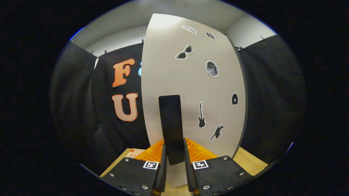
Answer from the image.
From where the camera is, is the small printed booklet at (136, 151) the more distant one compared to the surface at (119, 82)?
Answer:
no
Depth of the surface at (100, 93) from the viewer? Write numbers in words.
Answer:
seventy-one centimetres
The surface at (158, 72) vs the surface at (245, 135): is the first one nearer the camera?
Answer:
yes
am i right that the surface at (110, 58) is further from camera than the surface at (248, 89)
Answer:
no
